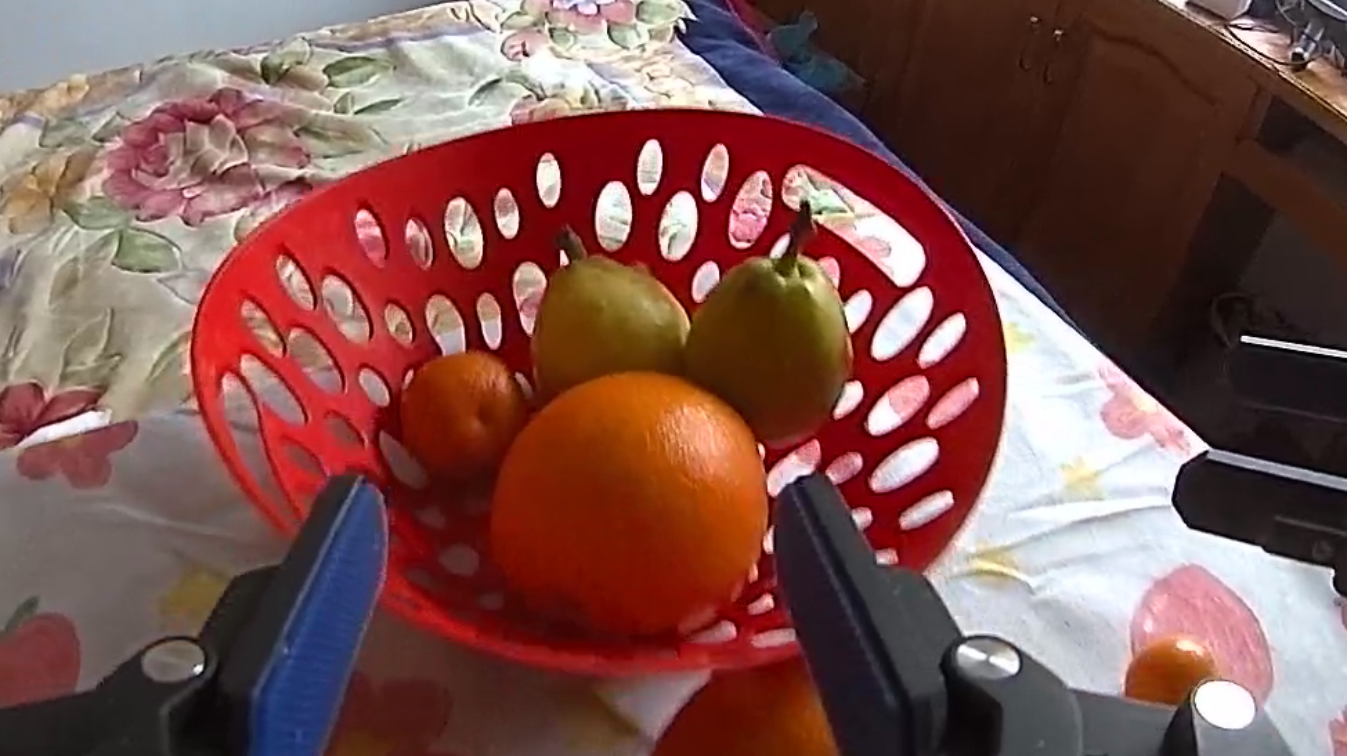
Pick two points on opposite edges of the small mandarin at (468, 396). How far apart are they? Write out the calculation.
Physical size: about 4.7 cm
Edge pixels: (425, 472), (493, 355)
Size in pixels = sqrt((493 - 425)^2 + (472 - 355)^2) = 135 px
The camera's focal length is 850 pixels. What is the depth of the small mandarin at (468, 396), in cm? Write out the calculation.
Distance = focal length * physical size / size in pixels = 850 * 4.7 / 135 = 29.6 cm
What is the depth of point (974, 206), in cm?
155.2
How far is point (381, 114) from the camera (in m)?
1.067
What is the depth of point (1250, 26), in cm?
101.6
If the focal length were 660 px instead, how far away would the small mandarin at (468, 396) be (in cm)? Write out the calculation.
Distance = focal length * physical size / size in pixels = 660 * 4.7 / 135 = 23.0 cm
